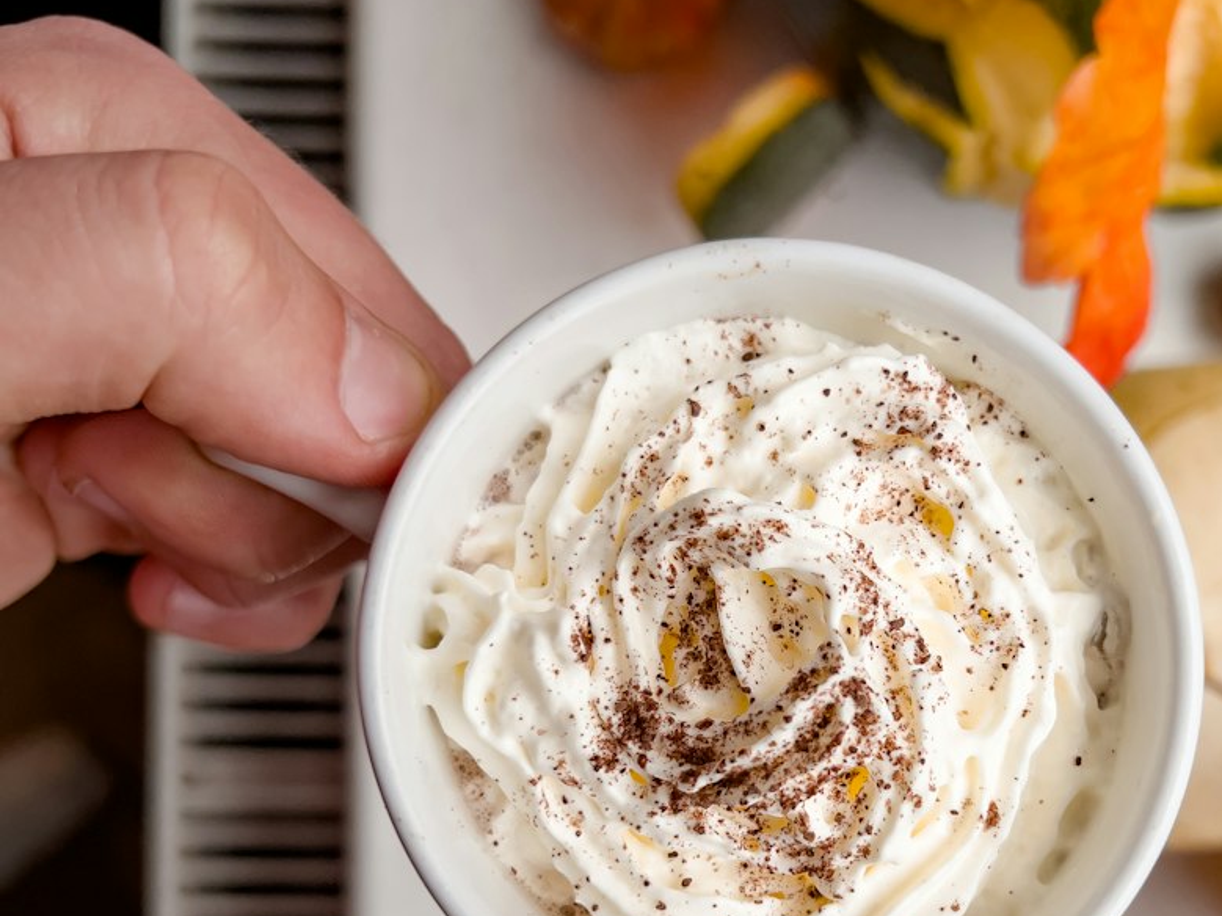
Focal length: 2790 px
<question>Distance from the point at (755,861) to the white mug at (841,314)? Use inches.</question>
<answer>Roughly 2.7 inches</answer>
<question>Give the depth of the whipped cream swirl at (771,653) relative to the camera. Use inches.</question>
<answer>Roughly 13.8 inches</answer>
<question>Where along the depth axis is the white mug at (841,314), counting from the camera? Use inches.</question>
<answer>Roughly 13.8 inches</answer>
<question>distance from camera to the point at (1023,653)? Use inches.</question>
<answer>Roughly 13.5 inches</answer>
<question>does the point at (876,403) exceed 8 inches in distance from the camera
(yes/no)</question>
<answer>Yes</answer>
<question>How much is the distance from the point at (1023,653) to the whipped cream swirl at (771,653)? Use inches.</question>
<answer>Roughly 1.3 inches</answer>
